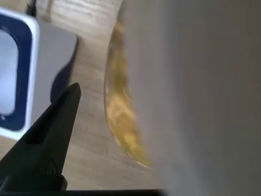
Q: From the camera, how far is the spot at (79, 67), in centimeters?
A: Approximately 19.1 cm.
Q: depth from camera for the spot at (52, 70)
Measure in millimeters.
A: Approximately 164 mm.
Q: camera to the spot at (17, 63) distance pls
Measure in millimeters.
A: Approximately 130 mm.
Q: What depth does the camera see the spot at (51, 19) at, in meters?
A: Approximately 0.186 m.
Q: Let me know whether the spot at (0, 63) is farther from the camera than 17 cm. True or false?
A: False.
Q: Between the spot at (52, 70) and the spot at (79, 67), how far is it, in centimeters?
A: Approximately 3.3 cm.
